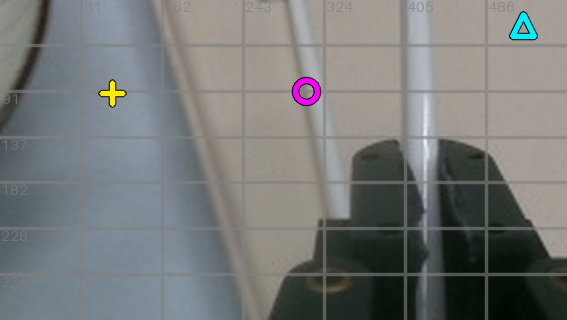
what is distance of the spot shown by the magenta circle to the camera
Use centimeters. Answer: 18.1
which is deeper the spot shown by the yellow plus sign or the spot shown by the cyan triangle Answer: spot shown by the cyan triangle
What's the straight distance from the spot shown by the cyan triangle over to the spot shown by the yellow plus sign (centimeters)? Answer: 15.5
